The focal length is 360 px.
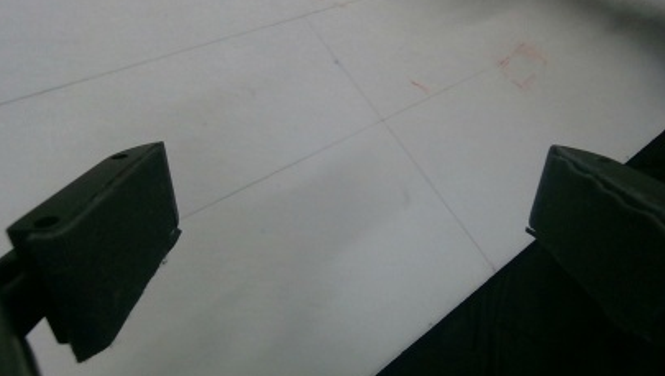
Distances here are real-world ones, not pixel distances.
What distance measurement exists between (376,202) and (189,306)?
10.4cm

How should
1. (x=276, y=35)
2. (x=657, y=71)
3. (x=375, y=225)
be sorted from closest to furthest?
(x=375, y=225), (x=276, y=35), (x=657, y=71)

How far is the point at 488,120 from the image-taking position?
0.778 feet

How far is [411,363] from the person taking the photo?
16.2 centimetres

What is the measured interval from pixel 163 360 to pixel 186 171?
0.276ft

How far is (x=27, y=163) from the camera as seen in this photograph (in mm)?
157

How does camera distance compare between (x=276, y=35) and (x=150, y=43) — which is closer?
(x=150, y=43)

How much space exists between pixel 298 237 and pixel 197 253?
0.152 ft

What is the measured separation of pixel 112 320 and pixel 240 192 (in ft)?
0.37

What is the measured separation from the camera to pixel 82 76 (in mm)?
182

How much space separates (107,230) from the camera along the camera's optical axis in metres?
0.06

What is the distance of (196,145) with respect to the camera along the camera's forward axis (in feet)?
0.59

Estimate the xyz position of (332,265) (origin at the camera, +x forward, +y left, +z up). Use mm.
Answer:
(172, 0, -37)

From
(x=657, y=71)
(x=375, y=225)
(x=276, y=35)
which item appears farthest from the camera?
(x=657, y=71)

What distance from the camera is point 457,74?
0.812ft

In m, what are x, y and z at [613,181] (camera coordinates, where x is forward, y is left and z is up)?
(0.067, -0.053, 0.001)

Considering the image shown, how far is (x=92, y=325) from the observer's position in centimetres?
6.0

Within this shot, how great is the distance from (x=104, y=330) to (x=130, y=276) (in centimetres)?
1.1

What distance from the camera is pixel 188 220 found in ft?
0.54

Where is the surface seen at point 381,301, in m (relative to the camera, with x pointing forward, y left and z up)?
(0.171, -0.024, -0.054)

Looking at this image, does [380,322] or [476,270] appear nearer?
[380,322]

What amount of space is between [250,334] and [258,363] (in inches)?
0.48

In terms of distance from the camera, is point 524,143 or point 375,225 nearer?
point 375,225
